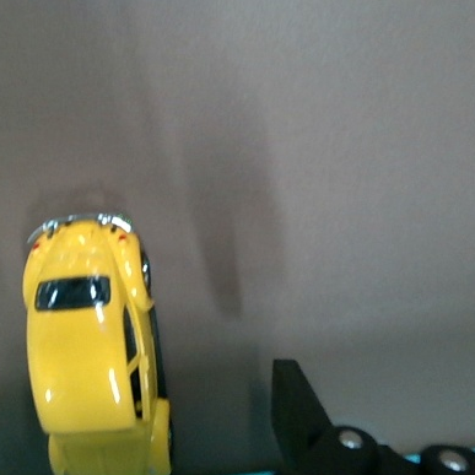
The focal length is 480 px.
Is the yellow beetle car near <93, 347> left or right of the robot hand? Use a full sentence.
In the photo, the yellow beetle car near <93, 347> is found to the left of the gripper.
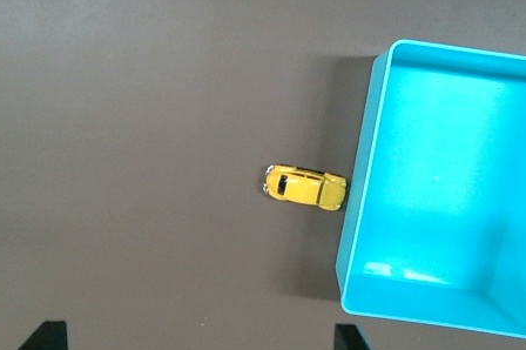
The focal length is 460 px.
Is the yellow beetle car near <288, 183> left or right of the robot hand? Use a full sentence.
In the photo, the yellow beetle car near <288, 183> is found to the right of the gripper.
